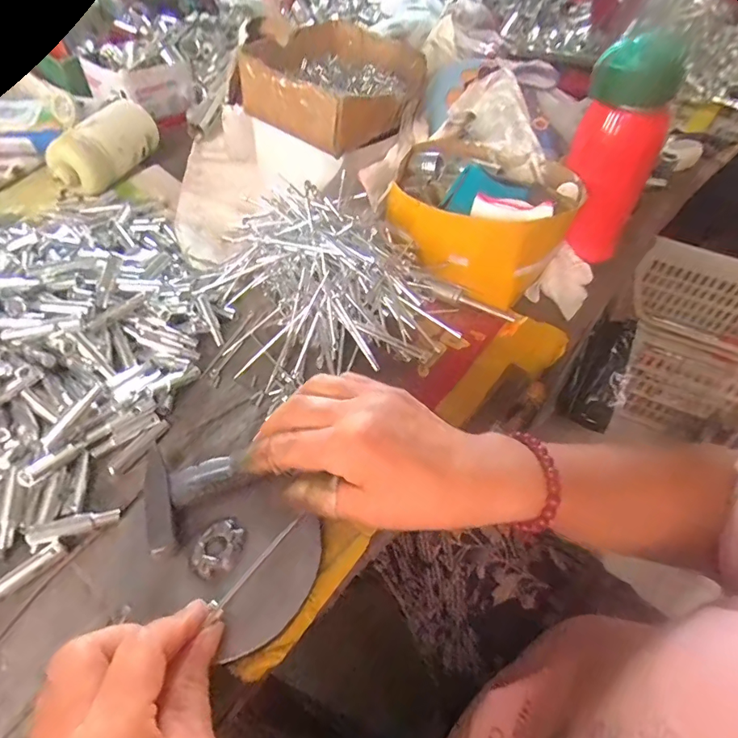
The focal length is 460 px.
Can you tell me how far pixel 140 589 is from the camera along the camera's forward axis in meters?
0.271

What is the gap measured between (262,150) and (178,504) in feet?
1.542

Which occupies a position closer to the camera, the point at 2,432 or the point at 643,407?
the point at 2,432

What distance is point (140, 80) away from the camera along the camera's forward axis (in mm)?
645

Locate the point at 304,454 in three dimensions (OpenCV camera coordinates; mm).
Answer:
(-38, 50, 265)

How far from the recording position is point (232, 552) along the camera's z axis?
11.27 inches

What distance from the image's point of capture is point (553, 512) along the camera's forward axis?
0.272 m

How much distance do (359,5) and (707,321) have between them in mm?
1096

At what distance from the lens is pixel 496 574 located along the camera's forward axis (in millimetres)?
444

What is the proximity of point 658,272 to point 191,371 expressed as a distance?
1.243 m

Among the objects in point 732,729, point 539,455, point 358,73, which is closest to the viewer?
point 732,729

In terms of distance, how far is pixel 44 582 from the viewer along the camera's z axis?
0.281 metres

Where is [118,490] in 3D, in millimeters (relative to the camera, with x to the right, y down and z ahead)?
(-177, 86, 322)

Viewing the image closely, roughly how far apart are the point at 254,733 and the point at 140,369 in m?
0.308

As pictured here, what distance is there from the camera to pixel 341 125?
0.462 m

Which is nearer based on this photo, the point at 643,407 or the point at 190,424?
the point at 190,424

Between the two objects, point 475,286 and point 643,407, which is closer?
point 475,286

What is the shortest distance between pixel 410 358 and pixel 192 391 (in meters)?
0.190

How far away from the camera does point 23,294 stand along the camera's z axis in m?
0.361

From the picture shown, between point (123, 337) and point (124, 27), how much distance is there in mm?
675

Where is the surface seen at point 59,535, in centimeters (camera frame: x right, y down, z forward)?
(-19.7, 10.6, 29.1)

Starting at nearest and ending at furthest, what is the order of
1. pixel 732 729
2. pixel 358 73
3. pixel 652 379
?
pixel 732 729 → pixel 358 73 → pixel 652 379

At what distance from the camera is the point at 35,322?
343 millimetres
